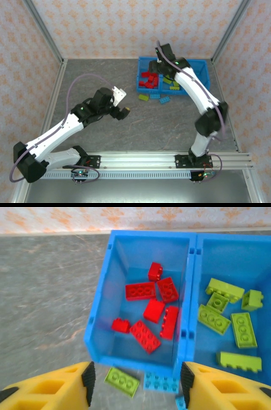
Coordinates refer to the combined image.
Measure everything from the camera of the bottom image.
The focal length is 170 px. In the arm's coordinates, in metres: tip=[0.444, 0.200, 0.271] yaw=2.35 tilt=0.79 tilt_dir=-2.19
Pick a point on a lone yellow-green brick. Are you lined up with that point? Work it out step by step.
Lone yellow-green brick: pixel (122, 381)
Going straight down, the gripper lands at: (158, 364)
Error right in the picture: about -0.073 m
Error up in the picture: about -0.032 m
Picture right, in the arm's axes = (cos(yaw), sin(yaw)) = (cos(2.35), sin(2.35)) = (-0.703, 0.711)
Picture up, in the arm's axes = (-sin(yaw), cos(yaw)) = (-0.711, -0.703)
Move = error right * picture right + error up * picture up = -0.073 * (-0.703, 0.711) + (-0.032) * (-0.711, -0.703) = (0.074, -0.029) m
Target = tip + move = (0.444, 0.200) + (0.074, -0.029) = (0.518, 0.171) m
Length of the move = sqrt(0.074^2 + (-0.029)^2) = 0.079 m
Lined up (within 0.02 m)? 0.079 >= 0.02, so no
